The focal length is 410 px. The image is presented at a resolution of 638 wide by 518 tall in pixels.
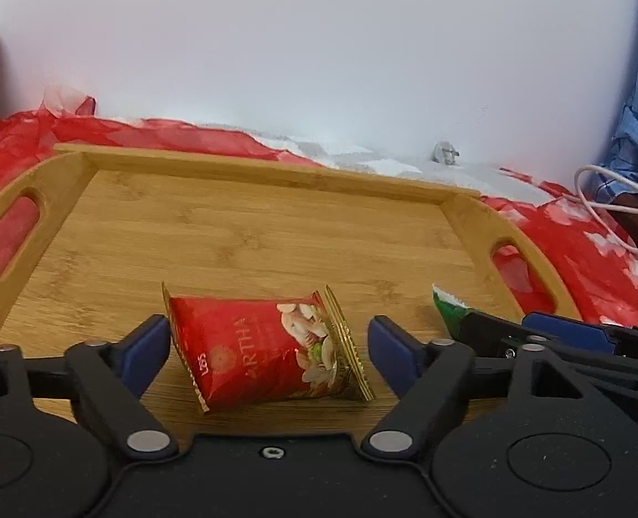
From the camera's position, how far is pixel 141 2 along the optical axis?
1.243 ft

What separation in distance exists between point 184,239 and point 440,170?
13.93 inches

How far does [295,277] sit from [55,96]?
412 mm

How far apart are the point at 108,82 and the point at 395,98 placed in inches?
14.44

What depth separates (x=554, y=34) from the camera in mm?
445

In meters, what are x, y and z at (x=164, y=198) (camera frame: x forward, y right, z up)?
(0.280, -0.111, 0.042)

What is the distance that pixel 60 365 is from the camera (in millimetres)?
83

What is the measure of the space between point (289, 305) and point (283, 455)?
0.11 m

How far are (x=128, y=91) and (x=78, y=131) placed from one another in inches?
4.94

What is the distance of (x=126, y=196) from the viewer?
0.27 meters

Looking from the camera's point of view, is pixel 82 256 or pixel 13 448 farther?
pixel 82 256

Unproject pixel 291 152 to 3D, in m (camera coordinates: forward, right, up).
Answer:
(0.431, -0.028, 0.114)

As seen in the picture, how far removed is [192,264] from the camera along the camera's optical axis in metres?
0.23

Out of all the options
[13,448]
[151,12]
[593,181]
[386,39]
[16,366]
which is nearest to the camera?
[13,448]

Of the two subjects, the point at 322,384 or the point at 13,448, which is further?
the point at 322,384

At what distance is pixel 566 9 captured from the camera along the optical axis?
1.378 ft

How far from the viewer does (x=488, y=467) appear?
0.06 metres

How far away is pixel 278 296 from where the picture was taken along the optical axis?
0.23 meters

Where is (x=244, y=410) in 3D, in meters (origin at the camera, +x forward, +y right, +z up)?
(0.168, -0.031, -0.066)

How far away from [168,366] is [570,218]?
19.58 inches

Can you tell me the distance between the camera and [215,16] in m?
0.41

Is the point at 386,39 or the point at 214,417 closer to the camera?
the point at 214,417

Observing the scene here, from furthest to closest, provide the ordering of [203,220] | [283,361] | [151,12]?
[151,12] → [203,220] → [283,361]
